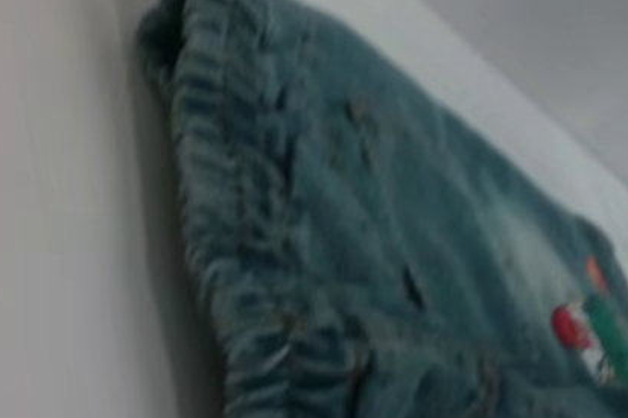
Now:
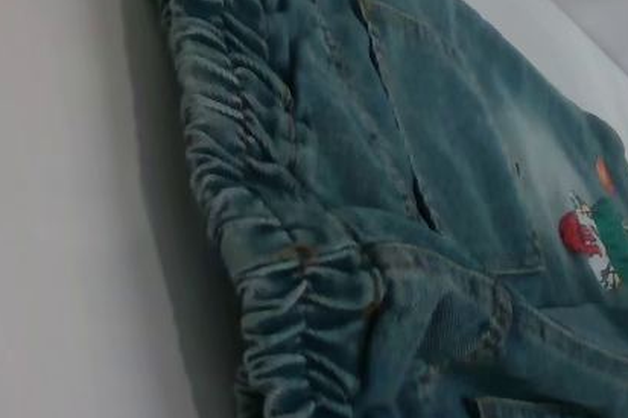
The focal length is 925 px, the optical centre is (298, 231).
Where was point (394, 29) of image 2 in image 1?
[385, 132]
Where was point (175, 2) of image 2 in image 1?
[177, 100]
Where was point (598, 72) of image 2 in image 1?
[587, 175]
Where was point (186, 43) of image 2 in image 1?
[186, 135]
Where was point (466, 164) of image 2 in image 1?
[455, 255]
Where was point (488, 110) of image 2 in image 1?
[477, 206]
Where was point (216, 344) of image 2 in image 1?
[219, 408]
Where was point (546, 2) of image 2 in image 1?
[533, 110]
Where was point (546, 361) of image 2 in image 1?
out of view
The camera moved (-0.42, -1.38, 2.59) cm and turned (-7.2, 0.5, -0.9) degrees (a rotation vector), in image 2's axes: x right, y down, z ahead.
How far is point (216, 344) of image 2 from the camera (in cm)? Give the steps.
In image 1: (219, 408)
Lens distortion: small
With the camera's turn undone = (219, 408) rotated by (7.2, -0.5, 0.9) degrees = (210, 289)
Parallax in y = 289 - 344 = -55 px
Pixels from centre = 289 - 231 = 58 px
Depth = (focal length × move down - pixels from centre × move ahead) / parallax = (925 × (-1.38) - 58 × 2.59) / (-55) = (-1276.5 - 150.22) / (-55) = -1426.72 / (-55) = 25.9 cm
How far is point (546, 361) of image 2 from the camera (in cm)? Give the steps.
In image 1: out of view, so can't triangulate
Estimated depth ≈ 34.4 cm
